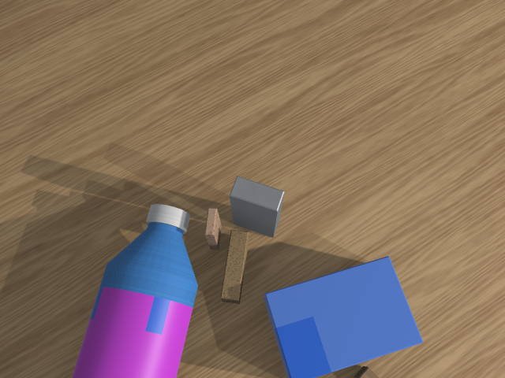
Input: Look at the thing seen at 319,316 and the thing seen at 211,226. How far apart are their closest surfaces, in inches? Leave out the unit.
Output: 2.0
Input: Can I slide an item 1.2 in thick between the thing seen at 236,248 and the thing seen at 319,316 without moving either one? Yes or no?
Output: No
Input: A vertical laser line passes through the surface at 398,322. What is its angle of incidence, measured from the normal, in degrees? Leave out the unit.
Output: 0
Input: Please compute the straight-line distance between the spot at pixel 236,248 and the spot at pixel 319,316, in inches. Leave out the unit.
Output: 3.0
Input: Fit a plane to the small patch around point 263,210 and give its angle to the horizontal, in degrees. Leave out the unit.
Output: 89
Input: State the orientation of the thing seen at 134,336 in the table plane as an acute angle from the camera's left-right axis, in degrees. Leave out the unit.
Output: 78
